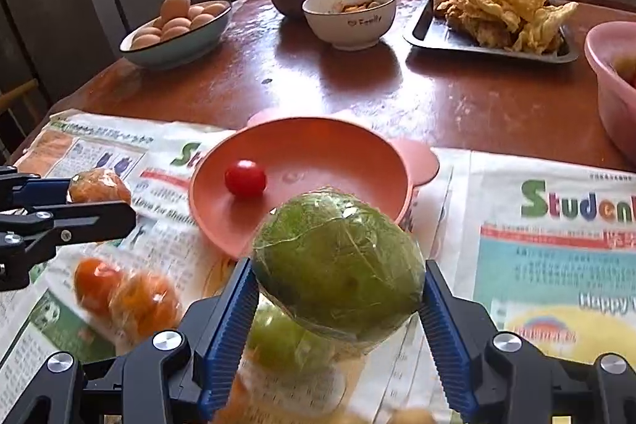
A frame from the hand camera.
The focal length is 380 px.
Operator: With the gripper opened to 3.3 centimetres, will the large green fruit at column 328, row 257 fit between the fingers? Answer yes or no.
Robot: no
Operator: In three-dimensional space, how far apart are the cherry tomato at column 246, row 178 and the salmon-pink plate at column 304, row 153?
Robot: 5.5 centimetres
